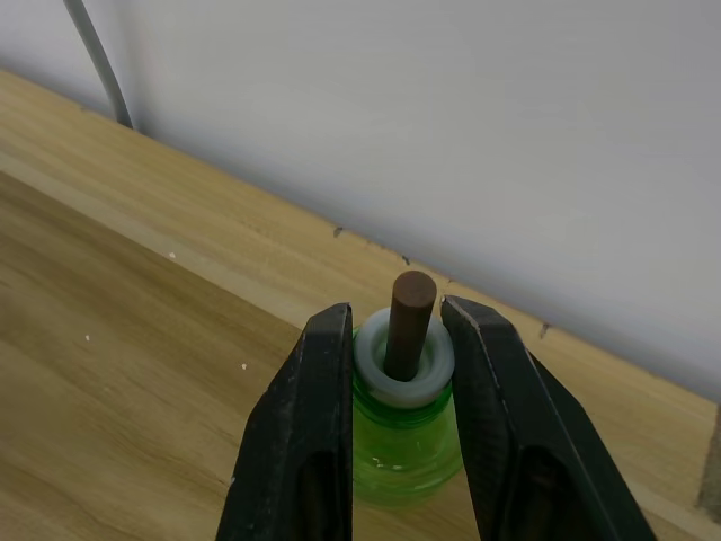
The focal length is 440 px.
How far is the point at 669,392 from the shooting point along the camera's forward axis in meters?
0.151

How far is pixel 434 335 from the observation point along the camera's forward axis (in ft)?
0.292

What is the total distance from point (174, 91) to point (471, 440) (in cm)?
20.2

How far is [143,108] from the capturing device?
22.1 cm

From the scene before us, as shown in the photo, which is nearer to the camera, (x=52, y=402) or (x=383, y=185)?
(x=52, y=402)

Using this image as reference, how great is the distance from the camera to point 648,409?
0.480 ft

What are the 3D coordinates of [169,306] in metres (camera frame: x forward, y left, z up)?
(0.149, 0.065, -0.013)

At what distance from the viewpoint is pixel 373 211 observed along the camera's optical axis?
196 millimetres

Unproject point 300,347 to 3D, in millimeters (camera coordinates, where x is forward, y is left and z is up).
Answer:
(75, 11, -14)

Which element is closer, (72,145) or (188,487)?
(188,487)

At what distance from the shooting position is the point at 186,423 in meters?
0.127

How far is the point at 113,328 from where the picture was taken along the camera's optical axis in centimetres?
14.2

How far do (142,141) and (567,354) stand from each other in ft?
0.643

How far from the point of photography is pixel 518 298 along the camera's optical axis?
0.617 feet

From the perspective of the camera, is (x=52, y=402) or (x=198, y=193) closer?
(x=52, y=402)

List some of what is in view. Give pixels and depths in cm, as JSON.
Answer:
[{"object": "liquid bottle", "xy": [406, 450], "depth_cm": 9.7}]

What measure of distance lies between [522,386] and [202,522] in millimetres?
95

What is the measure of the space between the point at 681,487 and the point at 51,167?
0.255 m
